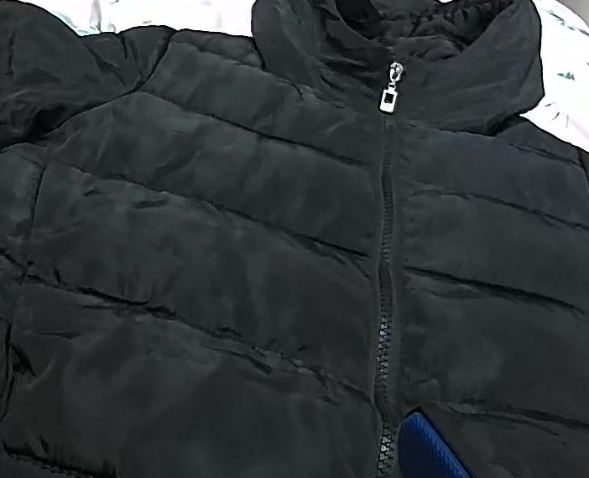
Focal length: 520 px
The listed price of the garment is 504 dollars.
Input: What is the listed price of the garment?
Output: The listed price of the garment is 504 dollars.
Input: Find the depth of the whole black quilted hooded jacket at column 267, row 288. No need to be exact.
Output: 0.23 m
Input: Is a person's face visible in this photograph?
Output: No, there is no face visible in the photograph.
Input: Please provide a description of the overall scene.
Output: A black quilted jacket with a high collar and a front zipper fills most of the view, lying on a white surface or fabric with a faint pattern. The zipper has a silver-coloured pull near the collar. A blue object, probably part of the gripper, extends into the bottom edge of the image.
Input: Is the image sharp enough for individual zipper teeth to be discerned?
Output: Yes, individual zipper teeth can be discerned, particularly in the lower part of the image, although the picture is somewhat soft overall.
